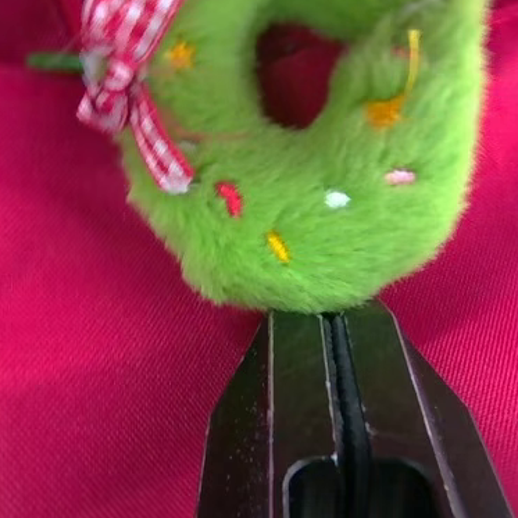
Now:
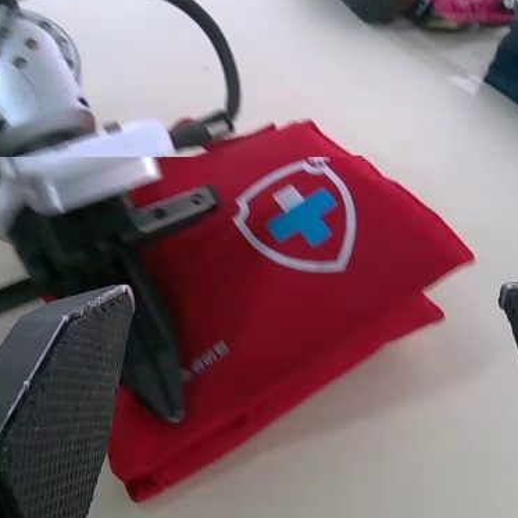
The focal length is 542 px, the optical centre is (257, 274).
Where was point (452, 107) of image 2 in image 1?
out of view
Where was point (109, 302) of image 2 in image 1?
on the gripper
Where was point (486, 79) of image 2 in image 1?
out of view
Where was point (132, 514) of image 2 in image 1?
out of view
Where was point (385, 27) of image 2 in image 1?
out of view
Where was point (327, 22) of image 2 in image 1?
out of view
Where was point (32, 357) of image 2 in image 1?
on the gripper
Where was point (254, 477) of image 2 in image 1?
out of view
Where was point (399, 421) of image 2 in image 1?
out of view
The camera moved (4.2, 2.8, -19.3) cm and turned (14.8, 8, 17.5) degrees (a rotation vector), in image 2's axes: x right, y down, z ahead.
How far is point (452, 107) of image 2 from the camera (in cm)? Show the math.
Match in image 1: out of view, so can't triangulate
Estimated depth ≈ 48.7 cm
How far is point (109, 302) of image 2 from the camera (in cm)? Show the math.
Match in image 1: it moves with the camera, so can't triangulate
Estimated depth ≈ 9.2 cm
